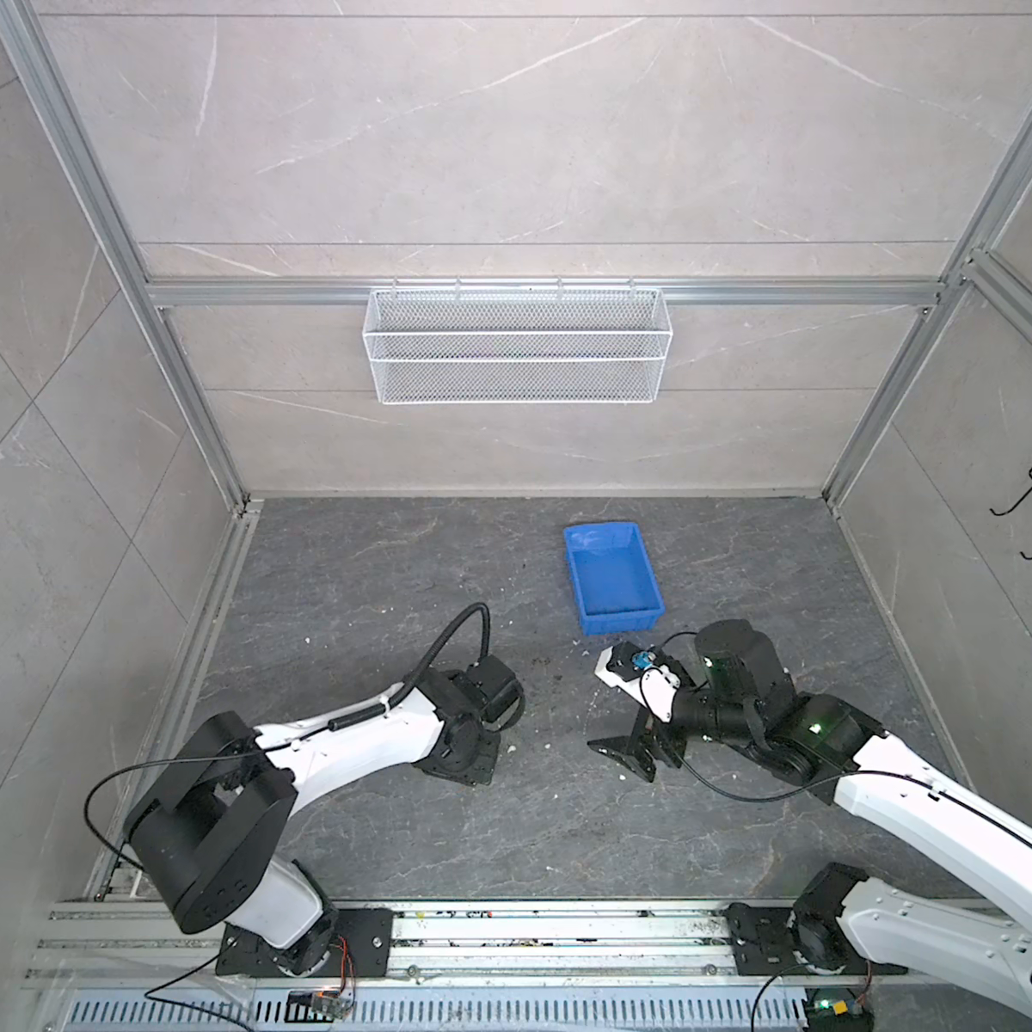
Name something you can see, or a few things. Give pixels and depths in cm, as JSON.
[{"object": "aluminium base rail", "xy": [398, 962], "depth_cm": 73.1}, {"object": "white wire mesh basket", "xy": [609, 350], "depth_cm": 90.5}]
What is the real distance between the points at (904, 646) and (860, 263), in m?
0.634
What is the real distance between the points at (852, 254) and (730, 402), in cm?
27.9
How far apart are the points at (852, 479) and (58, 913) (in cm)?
143.7
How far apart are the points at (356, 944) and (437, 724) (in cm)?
35.8
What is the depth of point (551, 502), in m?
1.225
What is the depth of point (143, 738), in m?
0.971
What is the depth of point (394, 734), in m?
0.557
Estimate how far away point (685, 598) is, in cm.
108.1
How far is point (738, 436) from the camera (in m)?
1.177
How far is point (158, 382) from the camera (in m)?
1.018
